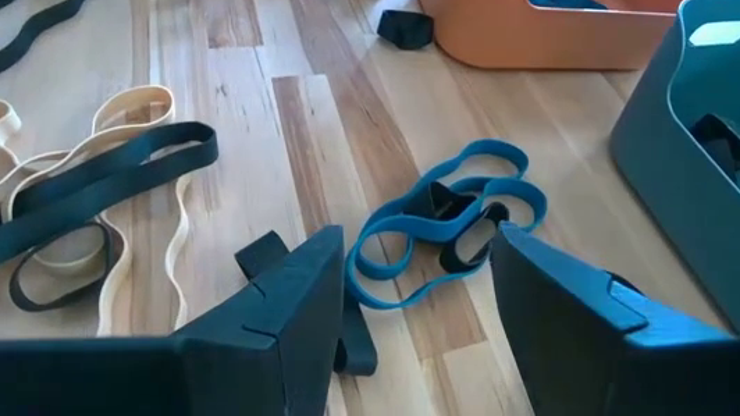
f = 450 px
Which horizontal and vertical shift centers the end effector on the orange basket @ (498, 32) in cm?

Right: 8.3 cm; up: 2.9 cm.

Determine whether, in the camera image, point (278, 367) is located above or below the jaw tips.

Below.

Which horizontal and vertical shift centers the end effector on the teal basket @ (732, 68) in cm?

Right: 27.9 cm; up: 0.1 cm.

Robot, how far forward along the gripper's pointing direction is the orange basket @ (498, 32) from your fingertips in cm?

28.2 cm.

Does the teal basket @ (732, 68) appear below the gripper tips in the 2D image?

No.

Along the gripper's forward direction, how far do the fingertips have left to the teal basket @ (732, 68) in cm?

27.8 cm.

